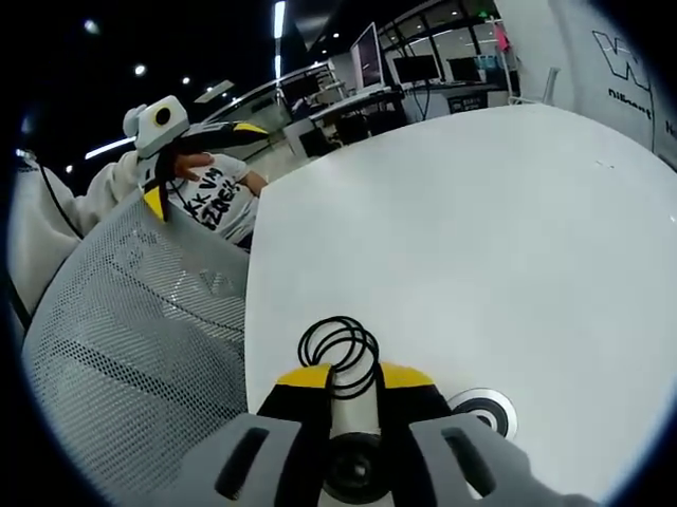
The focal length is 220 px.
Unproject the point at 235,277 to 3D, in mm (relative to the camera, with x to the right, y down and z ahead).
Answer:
(-139, 21, 251)

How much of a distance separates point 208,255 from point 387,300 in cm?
21.3

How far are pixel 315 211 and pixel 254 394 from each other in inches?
9.23

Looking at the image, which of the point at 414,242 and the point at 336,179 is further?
the point at 336,179

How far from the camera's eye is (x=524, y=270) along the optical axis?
127 millimetres

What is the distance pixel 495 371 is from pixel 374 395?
7.1cm

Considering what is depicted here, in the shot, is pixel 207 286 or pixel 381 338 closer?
pixel 381 338

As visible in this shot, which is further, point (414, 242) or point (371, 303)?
point (414, 242)

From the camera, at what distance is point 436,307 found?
13.9cm

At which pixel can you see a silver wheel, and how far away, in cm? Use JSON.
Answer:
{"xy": [480, 407], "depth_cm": 7.0}

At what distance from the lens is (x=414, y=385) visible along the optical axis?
8.0 centimetres

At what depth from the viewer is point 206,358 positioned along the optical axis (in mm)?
160

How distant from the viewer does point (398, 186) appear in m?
0.27

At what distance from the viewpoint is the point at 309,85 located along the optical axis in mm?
2811

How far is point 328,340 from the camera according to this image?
0.15 m

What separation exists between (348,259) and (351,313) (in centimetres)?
5.9

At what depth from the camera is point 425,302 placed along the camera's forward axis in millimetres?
144

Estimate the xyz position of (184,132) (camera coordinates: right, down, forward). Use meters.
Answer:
(-0.219, -0.171, 0.203)
